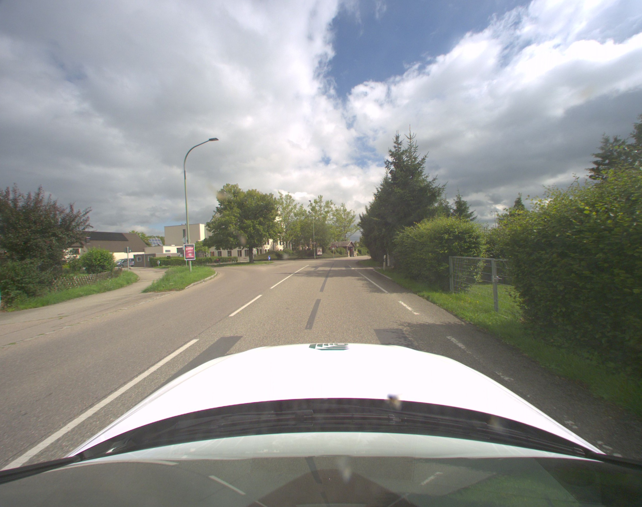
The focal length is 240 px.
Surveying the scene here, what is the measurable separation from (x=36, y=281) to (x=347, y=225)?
63387 millimetres

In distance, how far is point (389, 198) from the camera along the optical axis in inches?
582

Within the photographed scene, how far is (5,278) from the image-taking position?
983cm

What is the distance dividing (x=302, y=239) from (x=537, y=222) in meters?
60.8

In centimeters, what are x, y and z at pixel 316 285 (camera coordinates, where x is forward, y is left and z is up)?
(1038, 40, -144)

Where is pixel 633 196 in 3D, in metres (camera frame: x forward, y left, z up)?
(2.81, -3.60, 0.64)

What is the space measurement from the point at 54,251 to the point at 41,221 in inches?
59.1

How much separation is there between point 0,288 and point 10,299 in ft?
2.02

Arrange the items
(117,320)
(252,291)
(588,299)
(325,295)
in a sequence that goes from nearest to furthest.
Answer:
1. (588,299)
2. (117,320)
3. (325,295)
4. (252,291)

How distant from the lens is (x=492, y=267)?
611 centimetres

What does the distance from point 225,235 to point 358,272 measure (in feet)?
75.3

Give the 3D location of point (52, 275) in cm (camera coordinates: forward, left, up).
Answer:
(1060, 1206, -101)

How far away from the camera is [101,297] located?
10.4 meters

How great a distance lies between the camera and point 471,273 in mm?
8580

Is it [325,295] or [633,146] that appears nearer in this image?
[633,146]

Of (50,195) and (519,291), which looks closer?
(519,291)

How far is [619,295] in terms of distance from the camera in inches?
107

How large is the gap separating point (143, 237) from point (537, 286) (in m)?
84.8

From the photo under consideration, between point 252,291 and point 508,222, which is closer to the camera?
point 508,222

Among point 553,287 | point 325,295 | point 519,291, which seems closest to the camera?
point 553,287

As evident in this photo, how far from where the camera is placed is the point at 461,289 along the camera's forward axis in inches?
313

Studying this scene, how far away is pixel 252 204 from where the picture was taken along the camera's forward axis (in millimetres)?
31465

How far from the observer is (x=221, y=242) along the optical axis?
33.0 meters
